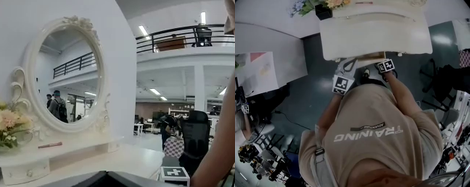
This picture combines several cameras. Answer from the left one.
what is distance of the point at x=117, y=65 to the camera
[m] Approx. 1.040 m.
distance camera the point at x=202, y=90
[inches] Approx. 91.3 in.
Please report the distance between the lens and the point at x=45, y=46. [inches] Approx. 19.2 in.
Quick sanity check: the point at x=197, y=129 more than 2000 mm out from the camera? No.
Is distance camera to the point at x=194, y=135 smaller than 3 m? Yes.
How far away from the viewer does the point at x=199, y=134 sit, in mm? Approx. 1269 mm.
